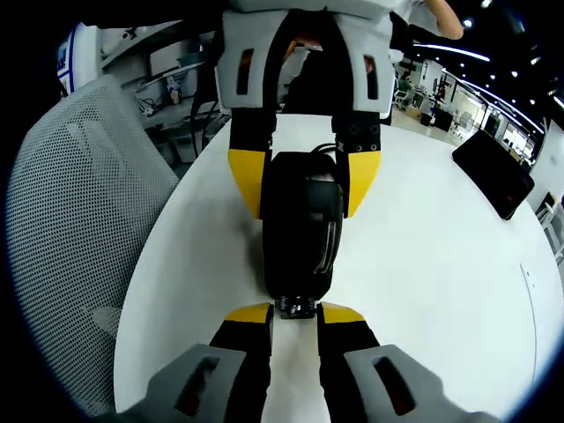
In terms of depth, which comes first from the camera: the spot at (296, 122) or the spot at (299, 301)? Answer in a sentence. The spot at (299, 301) is closer.
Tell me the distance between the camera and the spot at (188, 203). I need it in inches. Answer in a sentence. I'd estimate 7.9 inches.
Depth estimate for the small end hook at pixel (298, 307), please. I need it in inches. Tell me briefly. Around 4.5 inches.
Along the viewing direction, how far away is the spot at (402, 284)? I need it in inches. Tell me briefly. Roughly 5.3 inches from the viewpoint.
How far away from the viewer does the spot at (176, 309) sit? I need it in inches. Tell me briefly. 4.6 inches or so.
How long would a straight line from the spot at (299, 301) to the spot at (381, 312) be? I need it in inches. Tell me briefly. Around 2.7 inches.
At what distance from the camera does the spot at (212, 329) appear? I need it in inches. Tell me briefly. Somewhere near 4.4 inches.
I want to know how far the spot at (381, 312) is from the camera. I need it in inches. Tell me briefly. About 4.7 inches from the camera.
